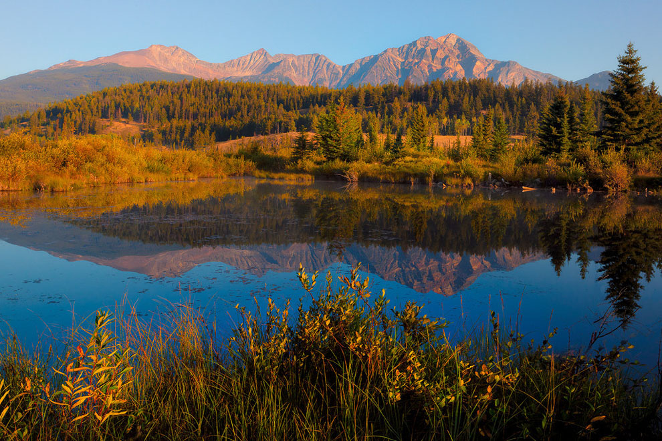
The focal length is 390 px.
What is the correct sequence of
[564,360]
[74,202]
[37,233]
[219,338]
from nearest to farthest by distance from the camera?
1. [564,360]
2. [219,338]
3. [37,233]
4. [74,202]

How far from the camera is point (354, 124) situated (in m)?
41.7

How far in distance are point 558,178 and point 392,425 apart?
23.5 metres

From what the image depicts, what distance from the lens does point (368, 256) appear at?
257 inches

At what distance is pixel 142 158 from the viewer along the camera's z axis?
26.0 meters

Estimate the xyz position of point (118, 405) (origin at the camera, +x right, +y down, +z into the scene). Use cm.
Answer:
(-112, 98, 208)

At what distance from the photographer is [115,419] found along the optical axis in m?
2.19

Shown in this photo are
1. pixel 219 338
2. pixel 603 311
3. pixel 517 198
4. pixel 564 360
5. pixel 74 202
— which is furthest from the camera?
pixel 517 198

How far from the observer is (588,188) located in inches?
782

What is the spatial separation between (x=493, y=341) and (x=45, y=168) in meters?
20.3

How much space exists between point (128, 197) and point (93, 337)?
14.6 meters

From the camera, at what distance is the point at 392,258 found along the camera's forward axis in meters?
6.40

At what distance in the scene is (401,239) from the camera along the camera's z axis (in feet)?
25.8

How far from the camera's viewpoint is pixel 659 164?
1948 cm

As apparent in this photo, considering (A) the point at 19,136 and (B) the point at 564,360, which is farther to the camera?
(A) the point at 19,136

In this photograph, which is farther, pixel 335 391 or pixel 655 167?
pixel 655 167

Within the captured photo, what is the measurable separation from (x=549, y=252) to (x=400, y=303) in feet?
13.3

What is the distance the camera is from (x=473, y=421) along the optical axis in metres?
2.07

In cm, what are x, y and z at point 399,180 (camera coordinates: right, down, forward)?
(481, -284, 2755)

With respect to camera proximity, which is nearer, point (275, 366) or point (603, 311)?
point (275, 366)

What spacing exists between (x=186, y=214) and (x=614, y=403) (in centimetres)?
1054

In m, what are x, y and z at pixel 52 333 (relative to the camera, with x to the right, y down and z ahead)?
(-2.39, 0.97, 3.38)

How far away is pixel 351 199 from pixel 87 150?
14.5 m
